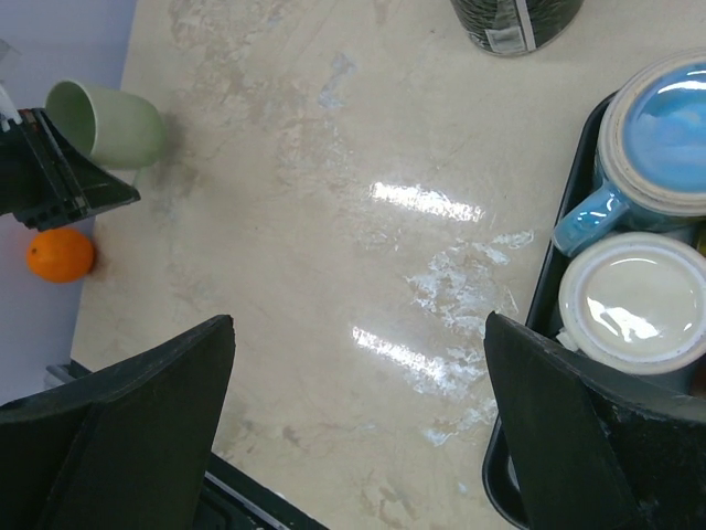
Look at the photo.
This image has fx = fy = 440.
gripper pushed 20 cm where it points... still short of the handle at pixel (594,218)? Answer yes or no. no
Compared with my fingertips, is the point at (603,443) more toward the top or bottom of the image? The point at (603,443) is closer to the bottom edge than the fingertips.
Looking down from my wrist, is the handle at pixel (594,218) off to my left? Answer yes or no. no
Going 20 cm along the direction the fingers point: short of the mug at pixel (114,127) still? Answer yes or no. yes
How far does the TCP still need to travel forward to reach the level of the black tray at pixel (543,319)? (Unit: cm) Ignoring sideways offset, the black tray at pixel (543,319) is ahead of the fingertips along the gripper's axis by 10.6 cm.
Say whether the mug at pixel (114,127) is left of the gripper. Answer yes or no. yes
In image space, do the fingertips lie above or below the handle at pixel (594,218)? In the 2D image, the fingertips are below the handle at pixel (594,218).
